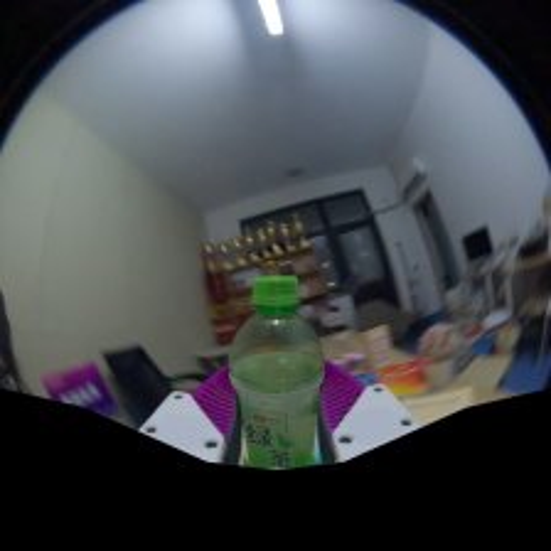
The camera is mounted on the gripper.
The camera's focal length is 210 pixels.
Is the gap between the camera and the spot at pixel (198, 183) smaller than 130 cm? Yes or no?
No.
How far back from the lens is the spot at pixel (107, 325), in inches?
It's about 47.4 in away.
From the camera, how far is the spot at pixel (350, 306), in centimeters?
That's 322.7 cm.
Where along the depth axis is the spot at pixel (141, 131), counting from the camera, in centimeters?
The spot at pixel (141, 131) sits about 150.4 cm away.
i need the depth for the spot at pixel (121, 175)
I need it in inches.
The spot at pixel (121, 175) sits about 64.2 in away.
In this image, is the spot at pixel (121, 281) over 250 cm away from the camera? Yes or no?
No.
